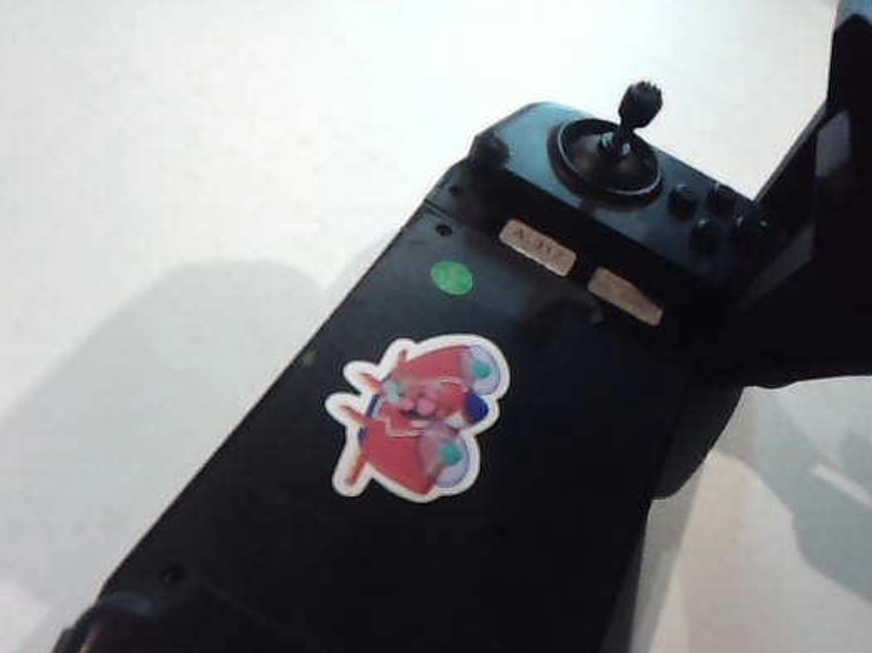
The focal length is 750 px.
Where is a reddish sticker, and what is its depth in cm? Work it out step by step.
Location: (419, 412)
Edges: (346, 428), (497, 412)
Apparent size = √((497 - 346)² + (428 - 412)²) = 152 px
Physical size ≈ 3.1 cm
Distance = focal length · physical size / apparent size = 750 · 3.1 / 152 = 15.3 cm
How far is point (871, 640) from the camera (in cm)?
19.9
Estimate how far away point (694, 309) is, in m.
0.182
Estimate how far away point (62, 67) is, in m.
0.211
